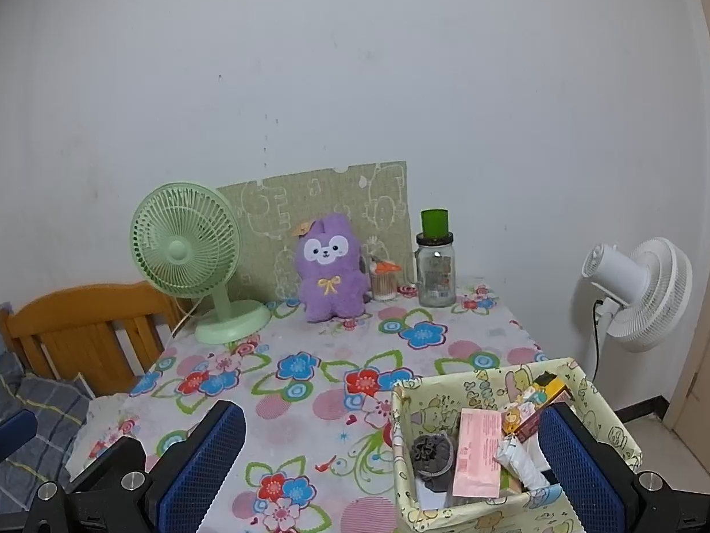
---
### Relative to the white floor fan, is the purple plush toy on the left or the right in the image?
Left

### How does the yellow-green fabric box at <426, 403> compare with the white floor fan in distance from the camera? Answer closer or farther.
Closer

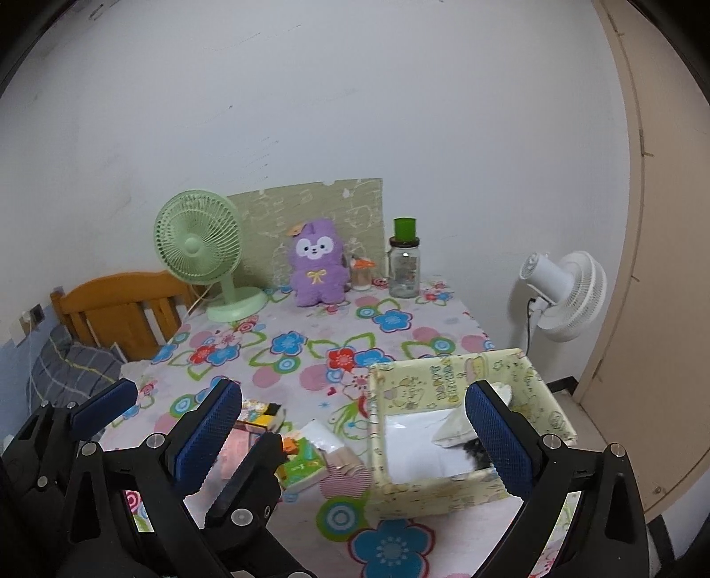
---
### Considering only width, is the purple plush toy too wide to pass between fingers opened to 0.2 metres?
Nope

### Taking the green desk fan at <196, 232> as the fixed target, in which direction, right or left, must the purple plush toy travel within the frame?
Left

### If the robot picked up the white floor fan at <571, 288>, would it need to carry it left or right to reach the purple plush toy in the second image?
Left

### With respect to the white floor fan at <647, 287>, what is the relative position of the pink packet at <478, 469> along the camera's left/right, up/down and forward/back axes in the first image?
0.52 metres to the left, then 0.18 metres down, then 0.39 metres back

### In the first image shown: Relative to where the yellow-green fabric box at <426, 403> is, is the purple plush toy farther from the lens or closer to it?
Farther

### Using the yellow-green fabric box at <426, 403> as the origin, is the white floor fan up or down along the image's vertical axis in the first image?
Up

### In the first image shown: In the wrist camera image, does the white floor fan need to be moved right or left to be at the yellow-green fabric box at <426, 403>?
Left

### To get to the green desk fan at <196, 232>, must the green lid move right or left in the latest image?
Left

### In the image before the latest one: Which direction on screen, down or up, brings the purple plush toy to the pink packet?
Down

